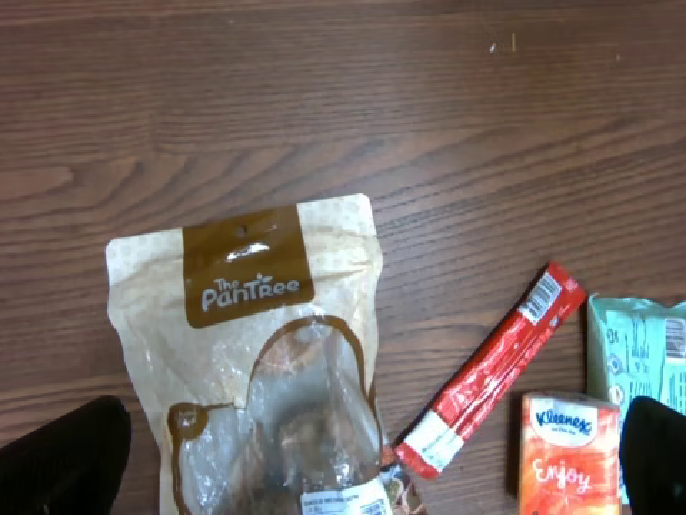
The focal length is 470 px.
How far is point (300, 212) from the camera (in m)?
0.28
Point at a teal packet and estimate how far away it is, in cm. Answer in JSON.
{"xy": [642, 342], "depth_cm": 29.5}
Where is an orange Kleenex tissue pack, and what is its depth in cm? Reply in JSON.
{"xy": [569, 445], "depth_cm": 26.7}
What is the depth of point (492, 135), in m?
0.31
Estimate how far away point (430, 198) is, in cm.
30.3
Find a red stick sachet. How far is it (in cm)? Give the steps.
Location: (468, 399)
Edges: (411, 466), (569, 278)
Apparent size = sqrt((569 - 411)^2 + (466 - 278)^2) = 246 px
Actual size: about 15.6 cm
Depth = focal length * actual size / apparent size = 470 * 15.6 / 246 = 29.8 cm
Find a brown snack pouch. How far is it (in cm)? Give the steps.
Location: (242, 302)
Edges: (126, 364), (374, 354)
Apparent size = sqrt((374 - 126)^2 + (364 - 354)^2) = 248 px
Actual size: about 14.1 cm
Depth = focal length * actual size / apparent size = 470 * 14.1 / 248 = 26.7 cm
